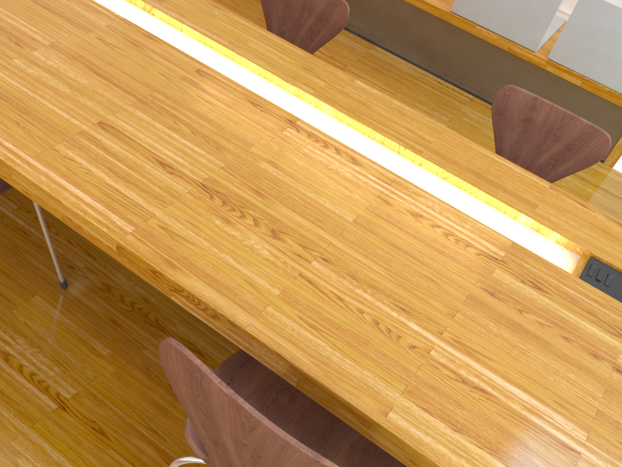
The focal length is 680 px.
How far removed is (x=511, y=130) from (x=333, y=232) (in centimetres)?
130

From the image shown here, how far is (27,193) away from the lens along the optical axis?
1146 millimetres

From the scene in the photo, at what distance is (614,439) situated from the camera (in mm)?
1016

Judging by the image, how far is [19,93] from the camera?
127cm

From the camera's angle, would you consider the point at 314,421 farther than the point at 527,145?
No

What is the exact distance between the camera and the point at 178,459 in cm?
109

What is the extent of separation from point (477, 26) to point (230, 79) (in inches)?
87.9

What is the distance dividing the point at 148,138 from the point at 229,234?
278 millimetres

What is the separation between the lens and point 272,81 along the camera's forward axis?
5.03 ft

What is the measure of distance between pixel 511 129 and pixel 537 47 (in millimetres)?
1174

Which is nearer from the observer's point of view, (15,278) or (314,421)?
(314,421)

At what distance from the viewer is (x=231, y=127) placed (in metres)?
1.35

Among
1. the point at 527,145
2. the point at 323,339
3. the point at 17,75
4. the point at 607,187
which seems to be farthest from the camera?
the point at 607,187

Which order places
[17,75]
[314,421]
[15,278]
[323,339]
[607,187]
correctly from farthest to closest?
[607,187] > [15,278] > [17,75] > [314,421] > [323,339]

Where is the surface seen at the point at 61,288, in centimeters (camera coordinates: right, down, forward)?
(-64, 14, 171)

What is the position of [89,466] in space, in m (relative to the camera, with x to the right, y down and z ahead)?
(-0.47, 0.50, 1.40)

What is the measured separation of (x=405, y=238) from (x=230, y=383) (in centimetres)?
41

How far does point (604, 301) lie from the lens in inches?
48.5

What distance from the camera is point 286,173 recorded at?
1283 millimetres

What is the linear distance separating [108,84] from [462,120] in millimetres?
2316

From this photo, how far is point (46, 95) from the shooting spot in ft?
4.21

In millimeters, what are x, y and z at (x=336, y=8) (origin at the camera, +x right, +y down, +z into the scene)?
(87, -792, 2417)

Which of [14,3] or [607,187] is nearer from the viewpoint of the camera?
[14,3]
